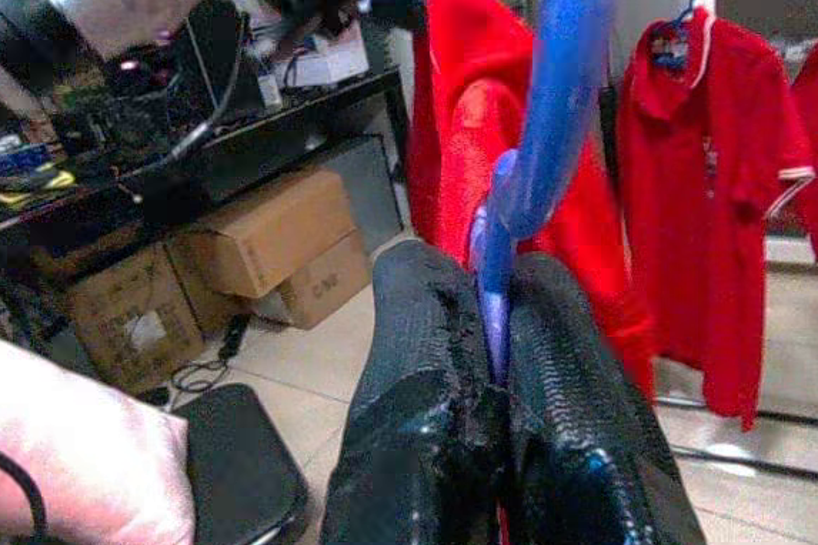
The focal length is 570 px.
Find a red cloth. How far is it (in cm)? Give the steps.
Position in the image: (713, 137)
Edge pixels: (703, 8), (735, 415)
Span in the image = √((735 − 703)² + (415 − 8)²) = 408 px
Actual span ≈ 63.8 cm
Depth = focal length × actual span / span in the image = 570 × 63.8 / 408 = 89.1 cm
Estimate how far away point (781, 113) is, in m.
0.741
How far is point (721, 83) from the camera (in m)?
0.807
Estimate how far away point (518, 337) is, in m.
0.070
